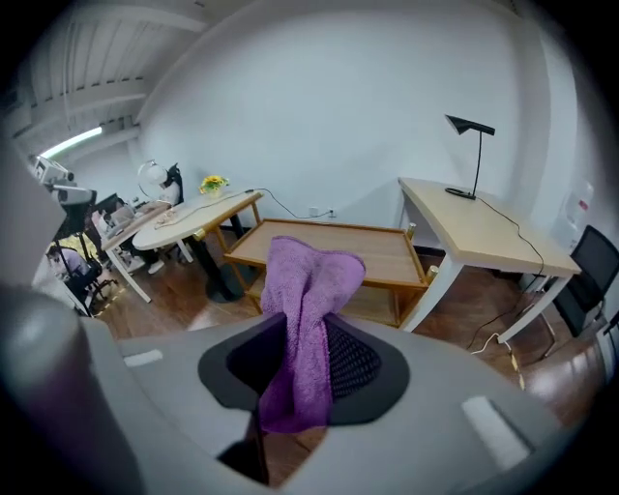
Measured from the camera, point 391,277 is 33.6 cm away.
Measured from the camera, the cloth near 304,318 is 9.7 cm away.
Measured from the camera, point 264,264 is 42.7 cm away.
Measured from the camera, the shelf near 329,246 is 47.7 cm away.
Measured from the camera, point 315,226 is 59.0 cm away.
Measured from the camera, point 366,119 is 83.5 cm away.
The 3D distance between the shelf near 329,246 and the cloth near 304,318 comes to 38.9 cm.
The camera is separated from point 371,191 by 112.6 cm.
